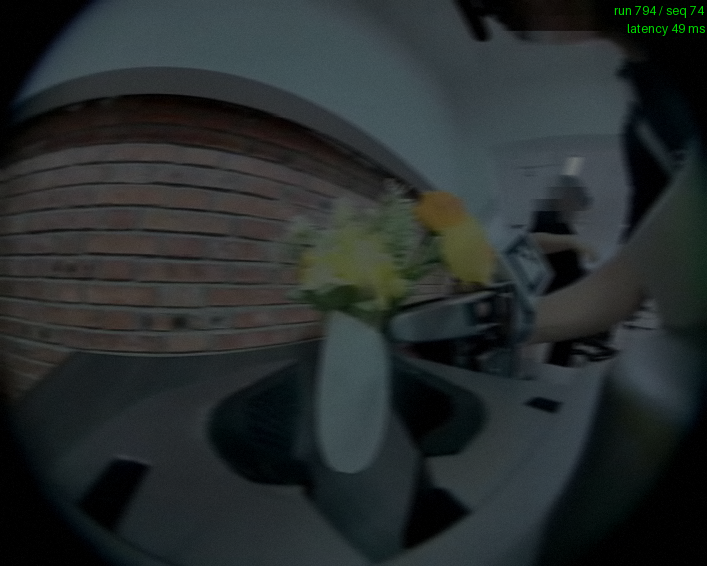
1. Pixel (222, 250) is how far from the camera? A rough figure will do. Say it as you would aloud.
Fourteen inches.
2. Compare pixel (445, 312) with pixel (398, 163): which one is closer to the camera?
Pixel (445, 312).
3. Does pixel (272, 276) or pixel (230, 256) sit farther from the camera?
Pixel (272, 276).
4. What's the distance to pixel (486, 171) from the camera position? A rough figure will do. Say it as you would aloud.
Thirty-seven inches.
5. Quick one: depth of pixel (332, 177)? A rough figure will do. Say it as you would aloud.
Twenty inches.
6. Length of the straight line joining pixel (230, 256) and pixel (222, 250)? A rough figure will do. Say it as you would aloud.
One inch.
